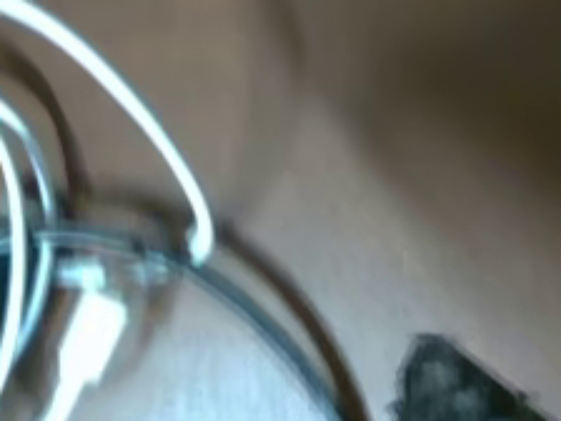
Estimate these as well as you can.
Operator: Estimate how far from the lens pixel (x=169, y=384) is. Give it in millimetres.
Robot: 185 millimetres
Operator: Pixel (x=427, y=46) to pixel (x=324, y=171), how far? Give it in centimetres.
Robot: 3.3 centimetres
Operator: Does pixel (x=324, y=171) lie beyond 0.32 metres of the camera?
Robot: no
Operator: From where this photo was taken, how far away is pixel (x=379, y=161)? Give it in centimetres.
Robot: 17.2 centimetres
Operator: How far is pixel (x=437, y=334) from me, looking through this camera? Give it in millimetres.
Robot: 172 millimetres
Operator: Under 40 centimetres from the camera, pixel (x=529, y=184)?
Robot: yes
